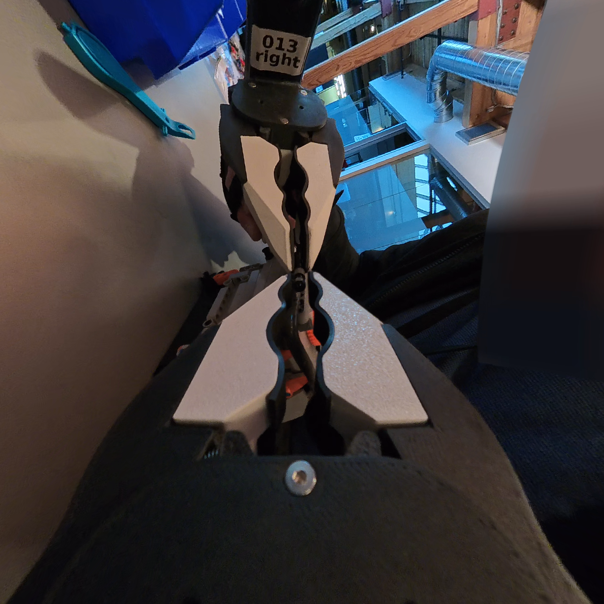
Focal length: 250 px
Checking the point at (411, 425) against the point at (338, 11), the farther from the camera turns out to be the point at (338, 11).
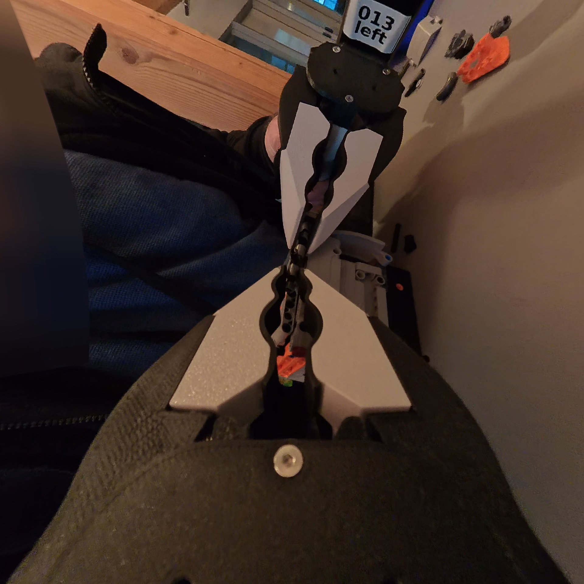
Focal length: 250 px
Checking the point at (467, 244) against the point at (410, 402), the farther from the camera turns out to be the point at (467, 244).
